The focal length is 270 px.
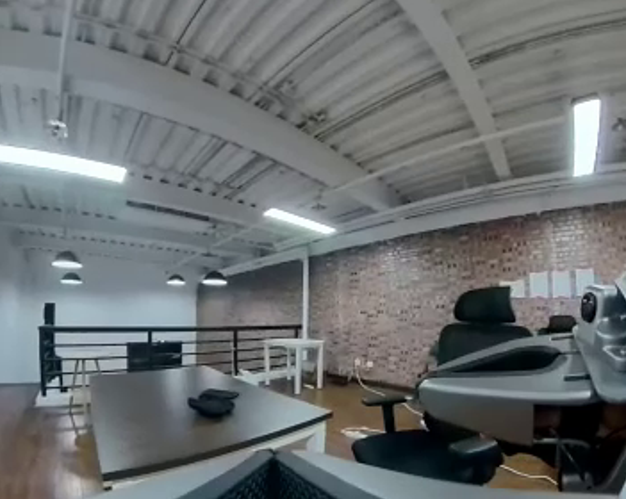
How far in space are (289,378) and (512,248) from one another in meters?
4.064

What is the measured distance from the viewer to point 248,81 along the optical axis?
212.2cm

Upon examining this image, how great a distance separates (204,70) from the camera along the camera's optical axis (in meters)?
1.949

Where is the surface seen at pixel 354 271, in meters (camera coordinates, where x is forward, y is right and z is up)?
(4.849, 0.738, -0.387)

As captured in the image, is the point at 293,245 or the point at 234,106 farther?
the point at 293,245

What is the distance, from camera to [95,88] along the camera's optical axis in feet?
4.724

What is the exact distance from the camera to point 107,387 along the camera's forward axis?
3.209ft

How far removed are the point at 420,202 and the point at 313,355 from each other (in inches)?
124.05

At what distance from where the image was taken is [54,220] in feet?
11.929

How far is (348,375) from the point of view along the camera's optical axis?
4.412 m

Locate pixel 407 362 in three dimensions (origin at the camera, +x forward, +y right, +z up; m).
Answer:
(3.816, 1.492, -1.673)

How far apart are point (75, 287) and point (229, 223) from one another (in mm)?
4064

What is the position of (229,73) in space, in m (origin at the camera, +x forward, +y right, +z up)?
(2.006, -0.623, 1.453)

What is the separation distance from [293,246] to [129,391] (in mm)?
4898

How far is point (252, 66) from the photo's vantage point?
1998 mm

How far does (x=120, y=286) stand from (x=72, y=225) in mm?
2247

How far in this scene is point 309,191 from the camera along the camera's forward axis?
4225mm

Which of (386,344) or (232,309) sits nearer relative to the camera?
(386,344)

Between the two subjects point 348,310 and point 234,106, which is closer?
point 234,106

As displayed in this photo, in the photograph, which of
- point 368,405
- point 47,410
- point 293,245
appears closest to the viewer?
point 368,405

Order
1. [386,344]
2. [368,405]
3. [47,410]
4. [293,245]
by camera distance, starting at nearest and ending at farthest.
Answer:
1. [368,405]
2. [47,410]
3. [386,344]
4. [293,245]

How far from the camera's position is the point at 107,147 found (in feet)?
8.425

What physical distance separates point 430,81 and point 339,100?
808 mm
